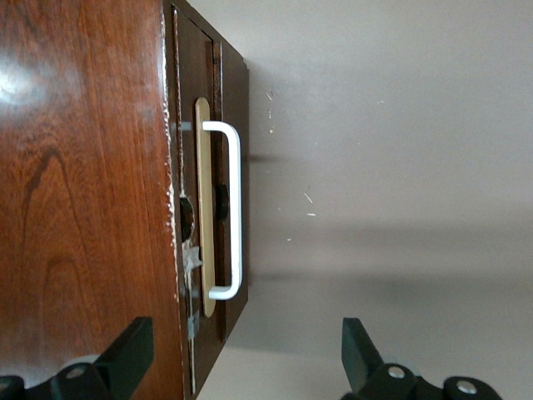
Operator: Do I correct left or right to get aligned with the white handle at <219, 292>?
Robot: left
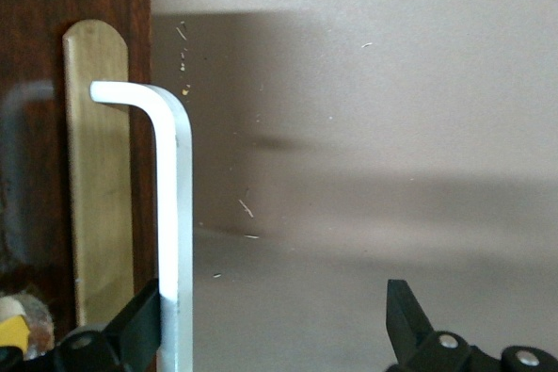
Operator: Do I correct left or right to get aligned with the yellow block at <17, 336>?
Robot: left
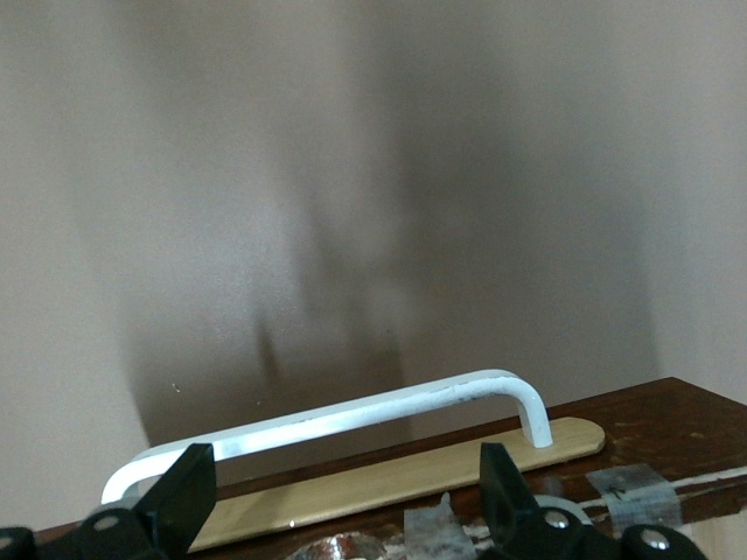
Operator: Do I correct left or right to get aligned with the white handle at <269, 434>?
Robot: left
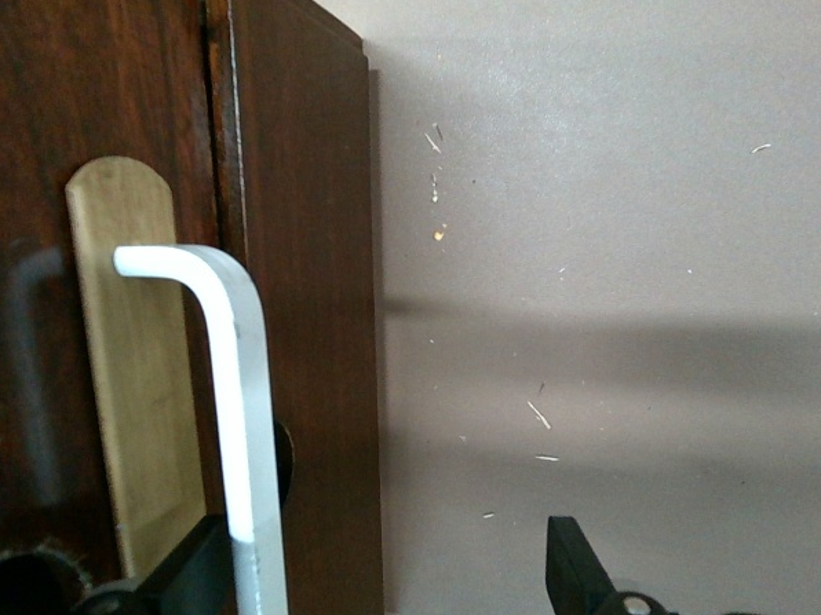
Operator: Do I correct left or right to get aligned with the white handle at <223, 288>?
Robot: left
